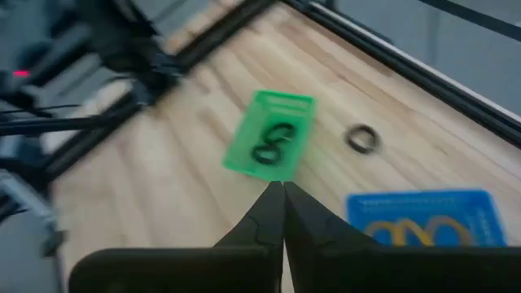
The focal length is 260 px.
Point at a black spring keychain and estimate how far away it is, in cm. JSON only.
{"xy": [279, 134], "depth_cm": 47.6}
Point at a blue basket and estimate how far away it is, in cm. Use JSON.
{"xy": [461, 204], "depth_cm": 32.0}
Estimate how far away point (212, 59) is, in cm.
63.7
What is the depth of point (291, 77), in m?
0.53
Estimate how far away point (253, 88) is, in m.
0.55
